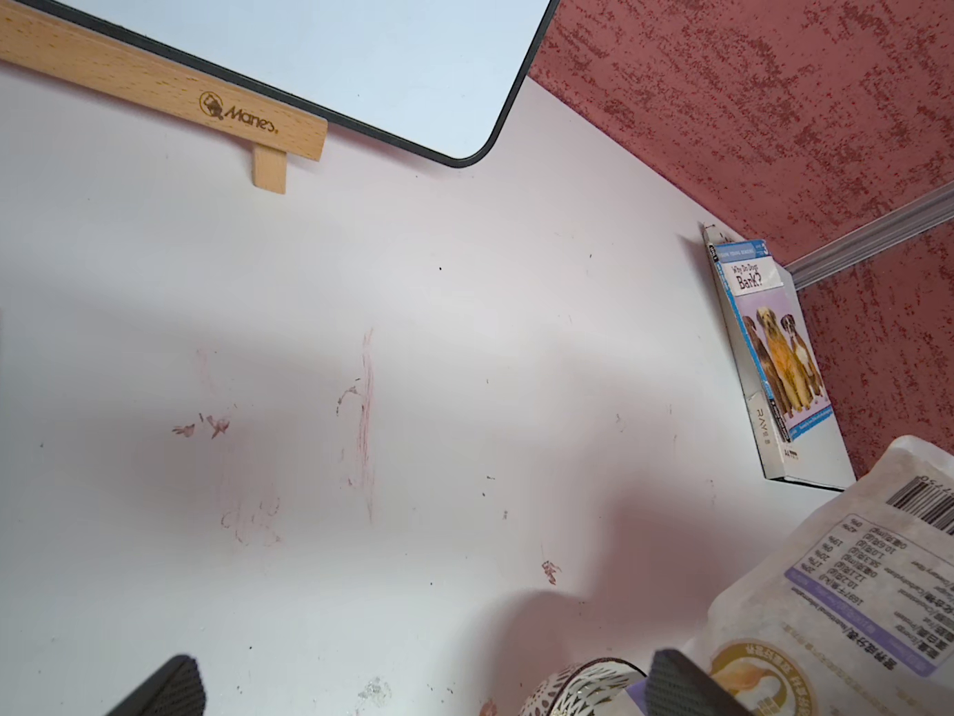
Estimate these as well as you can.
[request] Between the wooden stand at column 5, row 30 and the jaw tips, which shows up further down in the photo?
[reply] The jaw tips.
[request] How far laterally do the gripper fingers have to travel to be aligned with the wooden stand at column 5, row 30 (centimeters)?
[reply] Left: 17 centimeters.
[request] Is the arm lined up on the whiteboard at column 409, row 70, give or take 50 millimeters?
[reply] No.
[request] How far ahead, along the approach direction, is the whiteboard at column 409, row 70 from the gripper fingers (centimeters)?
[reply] Around 25 centimeters.
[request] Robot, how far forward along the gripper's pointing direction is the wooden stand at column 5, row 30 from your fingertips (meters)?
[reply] Around 0.17 meters.
